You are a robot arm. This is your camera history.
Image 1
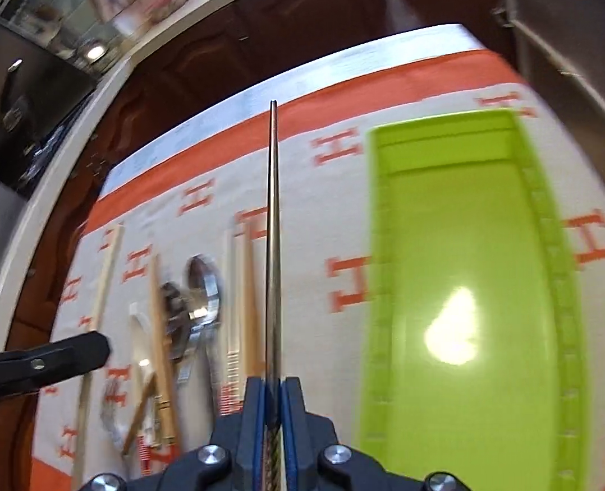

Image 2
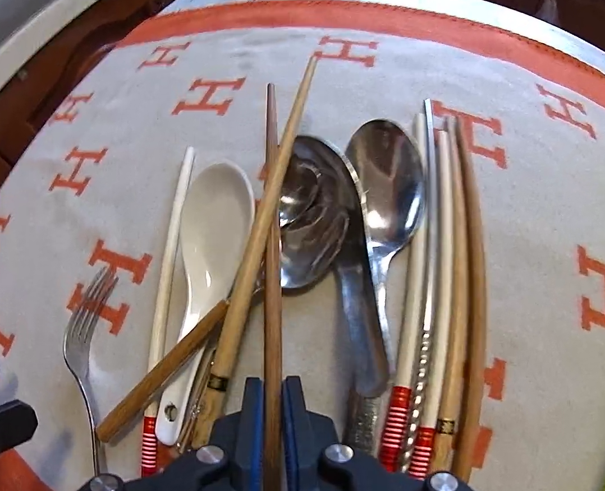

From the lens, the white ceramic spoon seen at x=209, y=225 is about 15.1 cm away.
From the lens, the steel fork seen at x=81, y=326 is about 15.0 cm away.
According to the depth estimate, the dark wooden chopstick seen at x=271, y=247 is 13.7 cm from the camera.
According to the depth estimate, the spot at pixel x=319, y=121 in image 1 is 35.7 cm from the camera.
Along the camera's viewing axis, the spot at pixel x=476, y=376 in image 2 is 11.4 cm out.
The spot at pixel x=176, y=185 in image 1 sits 42.6 cm from the camera.
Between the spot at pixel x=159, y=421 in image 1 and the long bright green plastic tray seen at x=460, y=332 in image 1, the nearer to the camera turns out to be the long bright green plastic tray seen at x=460, y=332 in image 1.
